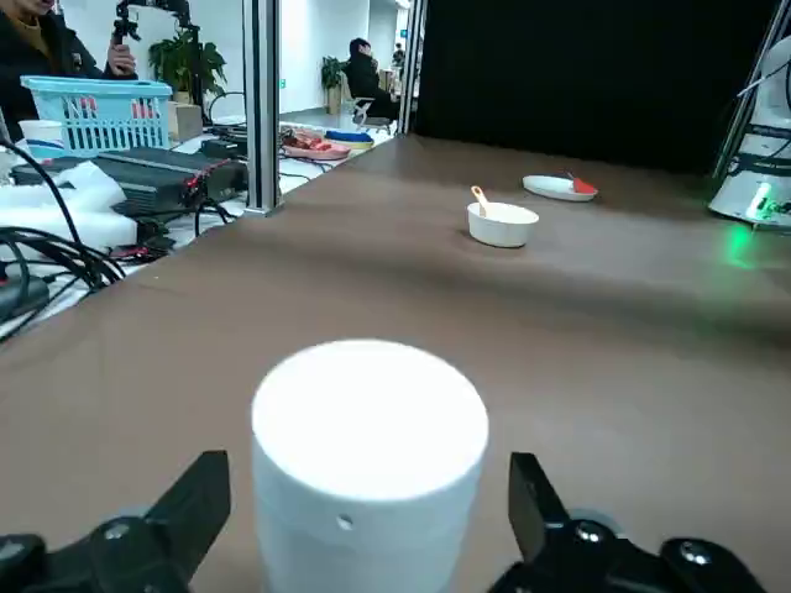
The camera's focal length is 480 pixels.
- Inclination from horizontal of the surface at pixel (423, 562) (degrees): 89
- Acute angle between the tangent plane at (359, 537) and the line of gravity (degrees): 0
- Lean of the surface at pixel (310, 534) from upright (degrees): 0
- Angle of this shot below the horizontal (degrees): 26
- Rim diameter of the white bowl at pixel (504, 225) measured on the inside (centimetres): 10.6
